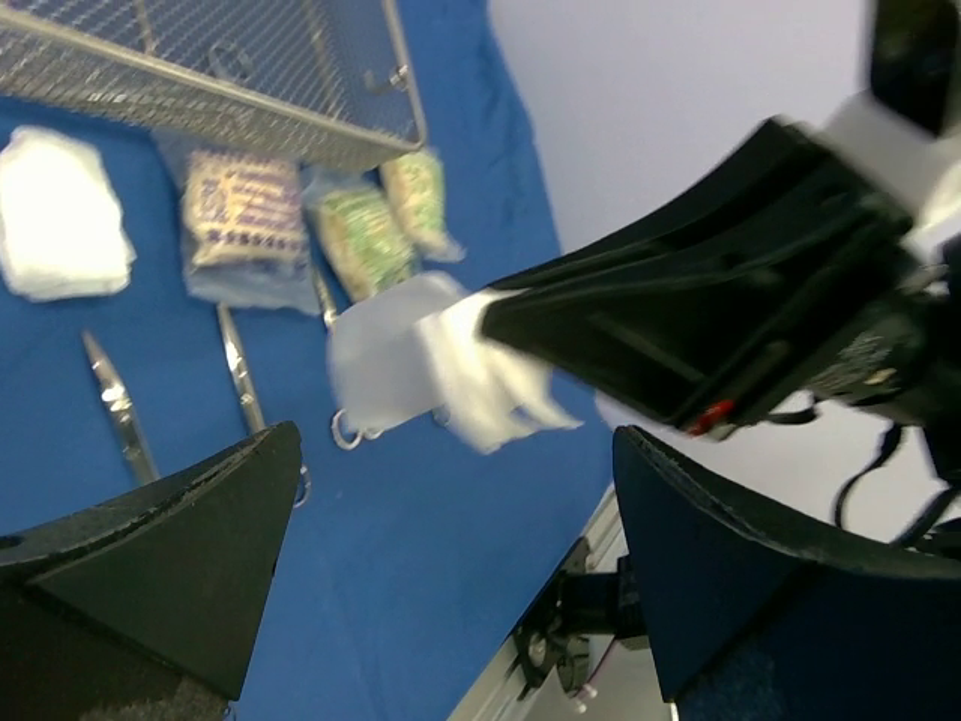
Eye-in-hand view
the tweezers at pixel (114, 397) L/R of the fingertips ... left
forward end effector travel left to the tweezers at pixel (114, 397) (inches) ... 3
